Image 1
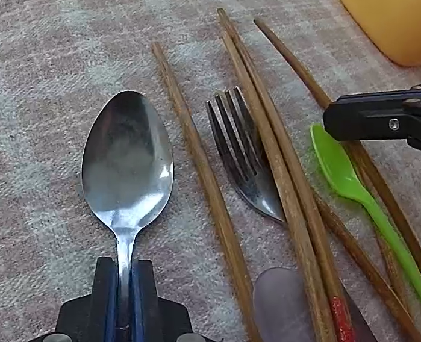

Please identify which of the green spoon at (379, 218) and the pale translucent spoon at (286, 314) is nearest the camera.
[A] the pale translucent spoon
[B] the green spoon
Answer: [A]
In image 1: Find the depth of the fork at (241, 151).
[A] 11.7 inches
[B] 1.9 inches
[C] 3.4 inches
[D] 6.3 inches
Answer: [D]
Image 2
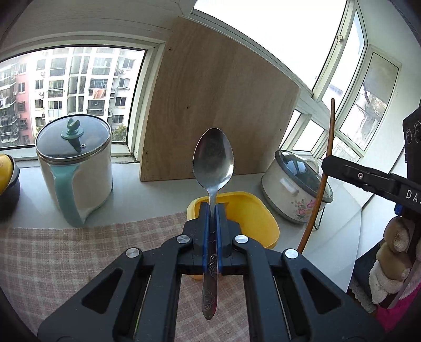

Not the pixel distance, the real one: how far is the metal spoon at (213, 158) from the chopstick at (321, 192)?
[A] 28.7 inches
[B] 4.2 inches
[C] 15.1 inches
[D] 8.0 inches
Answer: [B]
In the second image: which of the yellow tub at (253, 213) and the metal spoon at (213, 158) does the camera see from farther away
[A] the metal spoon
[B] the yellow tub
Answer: [B]
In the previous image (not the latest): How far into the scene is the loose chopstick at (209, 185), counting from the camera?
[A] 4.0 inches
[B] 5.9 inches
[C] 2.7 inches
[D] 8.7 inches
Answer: [B]
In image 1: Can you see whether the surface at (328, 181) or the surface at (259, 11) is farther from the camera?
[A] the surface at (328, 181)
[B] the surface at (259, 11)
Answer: [B]
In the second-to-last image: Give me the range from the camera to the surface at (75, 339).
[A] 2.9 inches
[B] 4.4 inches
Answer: [A]
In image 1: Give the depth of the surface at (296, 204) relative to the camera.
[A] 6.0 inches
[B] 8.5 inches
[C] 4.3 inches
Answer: [A]
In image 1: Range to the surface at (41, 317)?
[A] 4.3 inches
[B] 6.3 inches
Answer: [A]
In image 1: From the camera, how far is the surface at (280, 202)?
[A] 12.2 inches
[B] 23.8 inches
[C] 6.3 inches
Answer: [C]
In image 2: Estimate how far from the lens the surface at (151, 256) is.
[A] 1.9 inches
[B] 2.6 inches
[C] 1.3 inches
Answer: [B]
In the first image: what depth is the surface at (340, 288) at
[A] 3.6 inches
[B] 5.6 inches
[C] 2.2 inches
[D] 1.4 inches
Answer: [B]
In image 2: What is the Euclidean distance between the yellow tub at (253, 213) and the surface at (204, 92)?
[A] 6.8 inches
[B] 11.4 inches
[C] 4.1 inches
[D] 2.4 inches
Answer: [B]
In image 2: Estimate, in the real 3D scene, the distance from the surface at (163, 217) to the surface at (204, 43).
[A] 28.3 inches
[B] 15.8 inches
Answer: [B]
